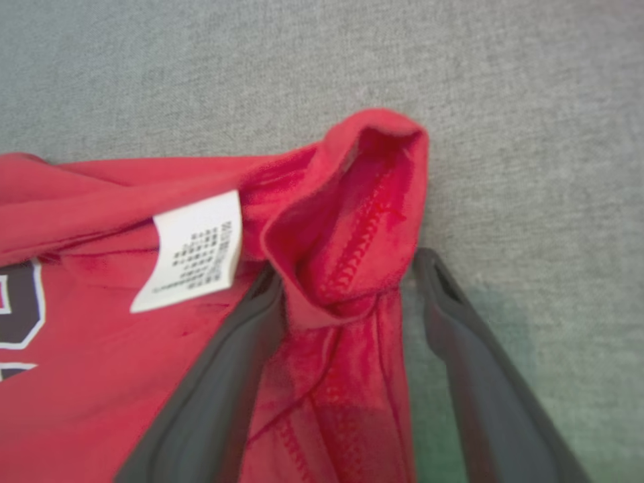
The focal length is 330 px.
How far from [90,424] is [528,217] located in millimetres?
160

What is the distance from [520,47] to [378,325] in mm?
91

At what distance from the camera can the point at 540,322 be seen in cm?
7.9

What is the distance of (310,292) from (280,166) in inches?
1.54

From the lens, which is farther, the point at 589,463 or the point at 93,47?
the point at 93,47

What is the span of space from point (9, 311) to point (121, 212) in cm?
8.1

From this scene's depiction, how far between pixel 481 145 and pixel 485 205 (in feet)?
0.057

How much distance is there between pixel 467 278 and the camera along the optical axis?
8.6 cm

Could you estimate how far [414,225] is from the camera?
0.085 metres

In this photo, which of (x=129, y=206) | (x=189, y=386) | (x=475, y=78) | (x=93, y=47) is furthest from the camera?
(x=93, y=47)

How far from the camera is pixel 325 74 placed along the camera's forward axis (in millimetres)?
111

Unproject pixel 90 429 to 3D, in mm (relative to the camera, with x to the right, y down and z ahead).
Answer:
(-82, 67, 123)

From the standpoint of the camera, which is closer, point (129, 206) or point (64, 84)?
point (129, 206)

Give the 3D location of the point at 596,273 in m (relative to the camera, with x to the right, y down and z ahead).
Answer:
(0.069, 0.008, 0.075)

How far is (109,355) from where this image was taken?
0.405 feet

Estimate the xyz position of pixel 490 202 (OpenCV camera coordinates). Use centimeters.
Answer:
(4.6, -1.1, 8.6)

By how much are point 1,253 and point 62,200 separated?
0.033 m

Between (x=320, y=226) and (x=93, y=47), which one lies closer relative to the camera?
(x=320, y=226)

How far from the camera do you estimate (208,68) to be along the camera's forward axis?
132 mm

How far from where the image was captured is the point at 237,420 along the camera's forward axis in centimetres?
6.7

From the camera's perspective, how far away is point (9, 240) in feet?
0.443

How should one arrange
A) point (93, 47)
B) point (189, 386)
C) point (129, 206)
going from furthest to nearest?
1. point (93, 47)
2. point (129, 206)
3. point (189, 386)

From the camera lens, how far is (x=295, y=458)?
0.304ft
